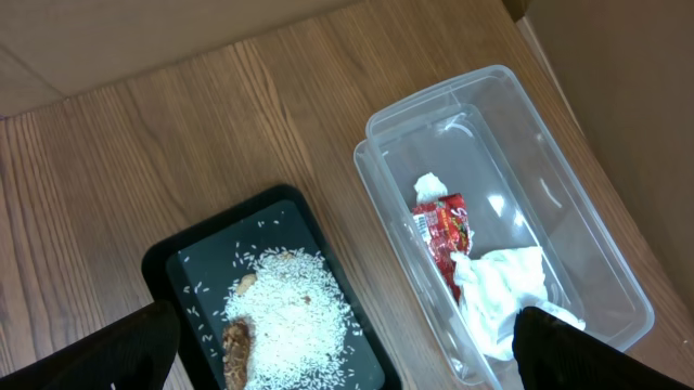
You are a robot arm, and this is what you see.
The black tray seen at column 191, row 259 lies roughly thirty-six centimetres from the fingertips.
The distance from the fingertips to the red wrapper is thirty-three centimetres.
